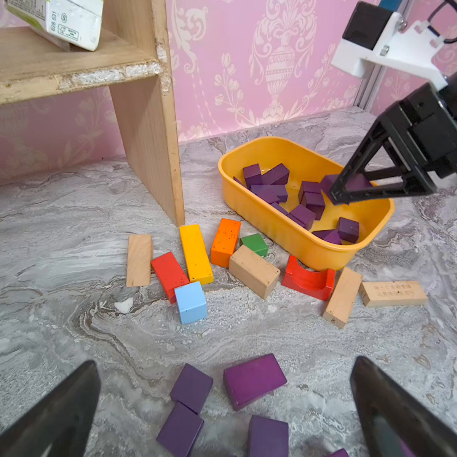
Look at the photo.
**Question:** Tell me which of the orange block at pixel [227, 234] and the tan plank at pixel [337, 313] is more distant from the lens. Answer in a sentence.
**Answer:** My answer is the orange block.

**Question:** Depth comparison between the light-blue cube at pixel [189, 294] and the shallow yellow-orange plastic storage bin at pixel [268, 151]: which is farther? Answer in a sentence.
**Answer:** The shallow yellow-orange plastic storage bin lies farther out.

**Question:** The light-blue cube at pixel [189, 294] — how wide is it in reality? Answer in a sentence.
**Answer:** That'd be about 1.2 inches.

